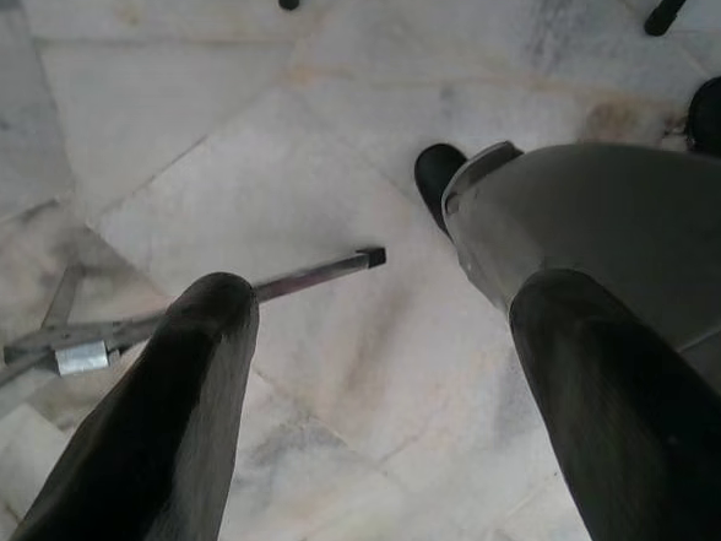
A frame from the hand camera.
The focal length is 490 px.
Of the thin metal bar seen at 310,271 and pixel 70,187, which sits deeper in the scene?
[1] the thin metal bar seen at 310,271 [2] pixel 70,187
2
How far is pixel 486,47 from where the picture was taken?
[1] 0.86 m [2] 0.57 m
2
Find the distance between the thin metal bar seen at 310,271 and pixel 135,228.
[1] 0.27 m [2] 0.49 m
1
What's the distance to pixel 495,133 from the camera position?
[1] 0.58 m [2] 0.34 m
1
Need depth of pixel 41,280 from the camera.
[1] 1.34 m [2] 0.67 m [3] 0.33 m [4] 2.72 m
2
